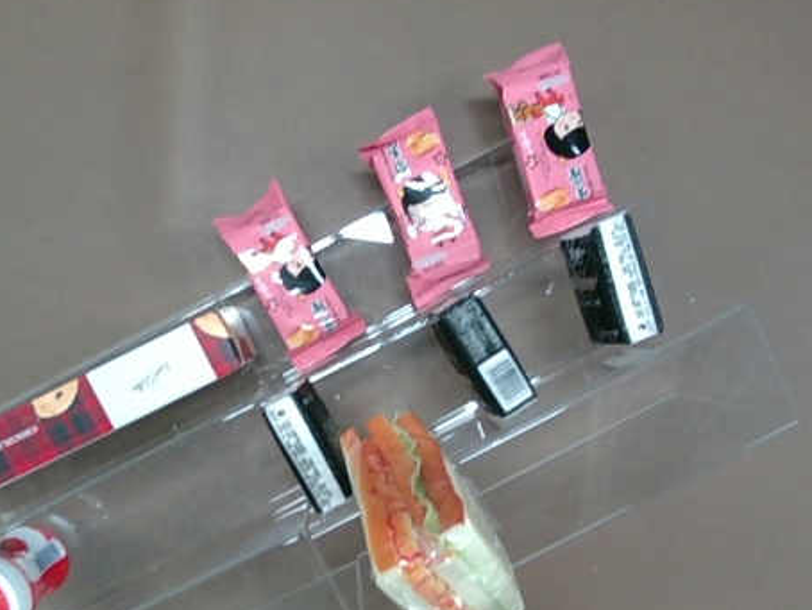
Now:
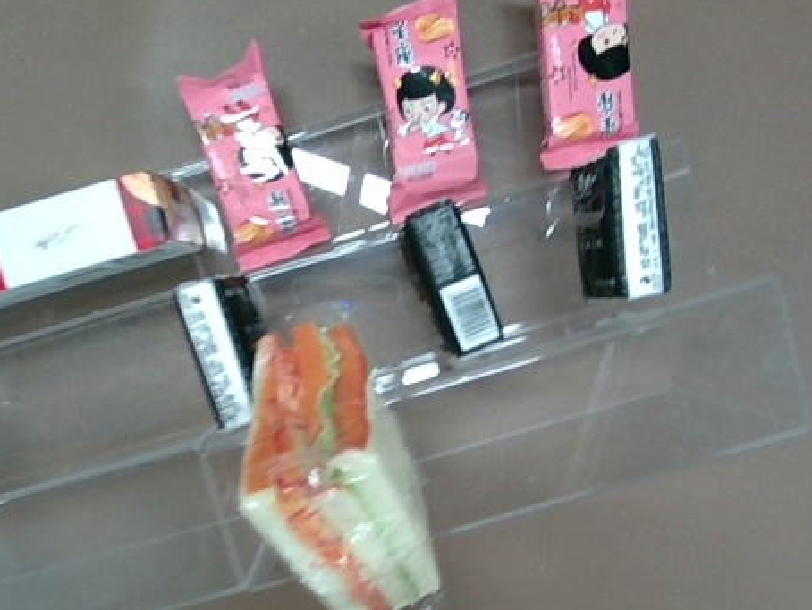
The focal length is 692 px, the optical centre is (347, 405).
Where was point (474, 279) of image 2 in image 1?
[504, 353]
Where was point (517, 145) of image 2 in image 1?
[504, 215]
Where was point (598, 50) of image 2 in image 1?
[561, 135]
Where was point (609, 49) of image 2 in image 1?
[569, 132]
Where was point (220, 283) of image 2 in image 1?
[296, 394]
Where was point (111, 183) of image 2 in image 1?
[187, 326]
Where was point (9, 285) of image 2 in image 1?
[116, 426]
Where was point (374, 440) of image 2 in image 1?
[466, 511]
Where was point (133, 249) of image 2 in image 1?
[213, 377]
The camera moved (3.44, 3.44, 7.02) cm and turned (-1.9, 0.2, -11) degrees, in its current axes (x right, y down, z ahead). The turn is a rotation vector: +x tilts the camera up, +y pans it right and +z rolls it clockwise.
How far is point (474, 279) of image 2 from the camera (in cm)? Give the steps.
Same point in image 1: (504, 353)
Lens distortion: small
Without the rotation = (504, 353) rotated by (1.9, -0.2, 11) degrees = (511, 361)
Parallax in y = 361 - 279 = 82 px
Pixels from centre = 361 - 405 = -44 px
Depth = (focal length * move down - pixels from centre * move ahead) / parallax = (692 * 3.44 - (-44) * 7.02) / 82 = (2380.48 - (-308.88)) / 82 = 2689.36 / 82 = 32.8 cm
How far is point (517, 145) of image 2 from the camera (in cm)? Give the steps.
Same point in image 1: (504, 215)
Lens distortion: small
Without the rotation = (504, 215) rotated by (1.9, -0.2, 11) degrees = (539, 224)
Parallax in y = 224 - 145 = 79 px
Pixels from centre = 224 - 405 = -181 px
Depth = (focal length * move down - pixels from centre * move ahead) / parallax = (692 * 3.44 - (-181) * 7.02) / 79 = (2380.48 - (-1270.62)) / 79 = 3651.1 / 79 = 46.2 cm
